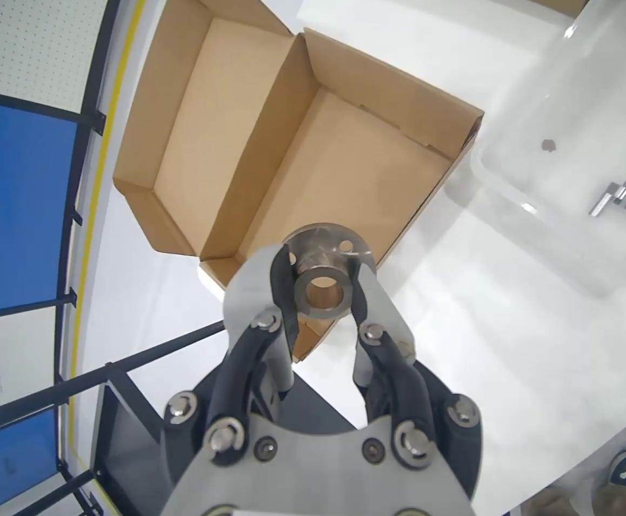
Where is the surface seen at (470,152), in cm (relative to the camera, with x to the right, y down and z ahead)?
(16.3, -10.9, 27.1)

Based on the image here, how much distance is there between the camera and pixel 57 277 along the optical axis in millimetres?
1785

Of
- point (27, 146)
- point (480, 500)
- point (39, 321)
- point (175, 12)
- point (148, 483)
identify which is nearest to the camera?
point (480, 500)

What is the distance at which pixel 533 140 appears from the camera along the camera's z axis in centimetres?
24.8

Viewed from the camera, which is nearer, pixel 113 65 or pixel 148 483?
pixel 148 483

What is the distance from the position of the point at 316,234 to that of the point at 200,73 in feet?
1.221

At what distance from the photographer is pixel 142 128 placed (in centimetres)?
39.2

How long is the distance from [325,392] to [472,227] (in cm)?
29.5

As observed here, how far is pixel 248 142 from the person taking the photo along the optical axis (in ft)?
1.051

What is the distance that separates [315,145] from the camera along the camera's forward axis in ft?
1.129

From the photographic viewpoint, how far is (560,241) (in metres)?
0.246

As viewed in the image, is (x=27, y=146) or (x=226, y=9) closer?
(x=226, y=9)

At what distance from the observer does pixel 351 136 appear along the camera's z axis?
0.324 metres

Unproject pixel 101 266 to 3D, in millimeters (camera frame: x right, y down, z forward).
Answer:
(-1436, 53, 1679)

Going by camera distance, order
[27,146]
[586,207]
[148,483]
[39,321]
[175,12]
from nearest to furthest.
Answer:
[586,207] → [175,12] → [148,483] → [27,146] → [39,321]

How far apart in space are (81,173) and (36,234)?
0.500m

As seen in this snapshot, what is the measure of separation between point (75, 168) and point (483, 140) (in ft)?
7.230

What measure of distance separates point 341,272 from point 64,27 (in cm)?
202.6

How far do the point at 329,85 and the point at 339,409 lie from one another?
0.438 metres

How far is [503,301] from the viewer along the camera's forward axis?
269 millimetres

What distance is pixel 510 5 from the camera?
241 millimetres

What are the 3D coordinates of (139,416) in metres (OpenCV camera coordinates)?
(-0.261, 0.237, 0.359)
